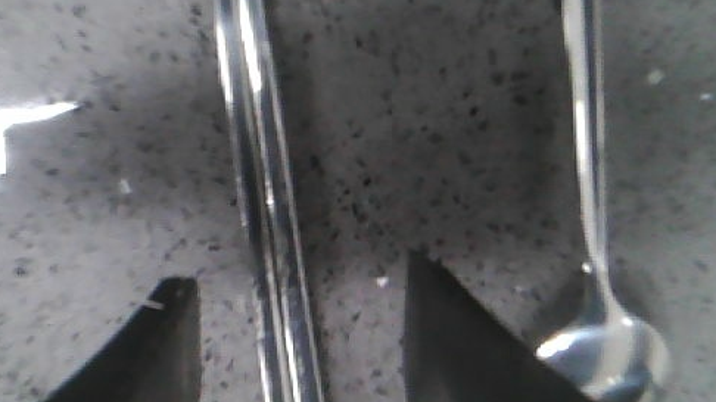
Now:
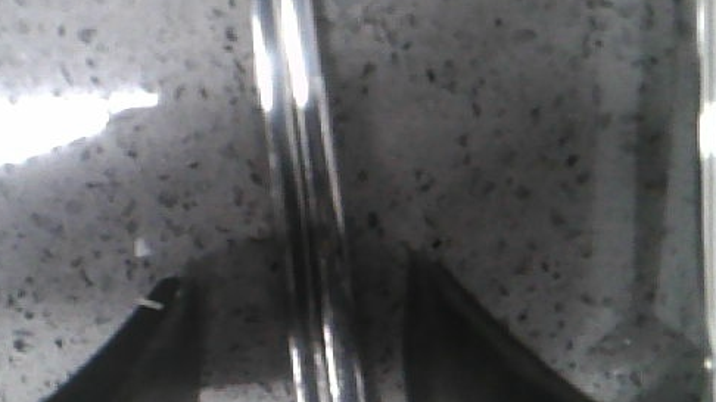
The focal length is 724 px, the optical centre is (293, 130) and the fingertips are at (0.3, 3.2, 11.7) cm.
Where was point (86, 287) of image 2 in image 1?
[77, 221]
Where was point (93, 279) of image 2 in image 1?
[83, 213]
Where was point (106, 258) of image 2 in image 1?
[94, 196]
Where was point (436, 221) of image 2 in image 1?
[366, 162]
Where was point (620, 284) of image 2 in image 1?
[519, 213]
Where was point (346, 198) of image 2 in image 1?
[292, 145]
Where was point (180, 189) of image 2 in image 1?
[155, 137]
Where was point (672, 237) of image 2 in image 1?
[560, 173]
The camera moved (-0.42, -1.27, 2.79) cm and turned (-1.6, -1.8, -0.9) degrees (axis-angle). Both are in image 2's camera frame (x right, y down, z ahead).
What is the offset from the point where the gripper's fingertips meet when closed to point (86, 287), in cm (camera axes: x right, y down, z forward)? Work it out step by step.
Same point in image 1: (77, 221)
Lens distortion: small
Corrected for the turn = (77, 221) rotated by (1.6, 1.8, 0.9) degrees = (101, 197)
Parallax in y = 197 - 287 = -90 px
Pixels from centre = 197 - 130 = 67 px
Depth = (focal length * move down - pixels from centre * move ahead) / parallax = (724 * (-1.27) - 67 * 2.79) / (-90) = (-919.48 - 186.93) / (-90) = -1106.41 / (-90) = 12.3 cm
Right of the camera = (x - centre x) * depth / focal length = (86 - 293) * 12.3 / 724 = -3.5 cm
Down from the camera = (y - centre y) * depth / focal length = (287 - 130) * 12.3 / 724 = 2.7 cm
From the fingertips = (right, down, depth) - fingertips = (-3.5, 2.7, 12.3) - (0.3, 3.2, 11.7) = (-3.8, -0.5, 0.6) cm
Would the fingertips close on that exact spot? maybe
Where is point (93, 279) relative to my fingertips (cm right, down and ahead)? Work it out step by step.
Same point in image 1: (83, 213)
Lens distortion: small
Corrected for the turn = (83, 213) rotated by (1.6, 1.8, 0.9) degrees = (107, 189)
Parallax in y = 189 - 279 = -90 px
Pixels from centre = 189 - 130 = 59 px
Depth = (focal length * move down - pixels from centre * move ahead) / parallax = (724 * (-1.27) - 59 * 2.79) / (-90) = (-919.48 - 164.61) / (-90) = -1084.09 / (-90) = 12.0 cm
Right of the camera = (x - centre x) * depth / focal length = (93 - 293) * 12.0 / 724 = -3.3 cm
Down from the camera = (y - centre y) * depth / focal length = (279 - 130) * 12.0 / 724 = 2.5 cm
From the fingertips = (right, down, depth) - fingertips = (-3.3, 2.5, 12.0) - (0.3, 3.2, 11.7) = (-3.6, -0.7, 0.3) cm
Would the fingertips close on that exact spot? maybe
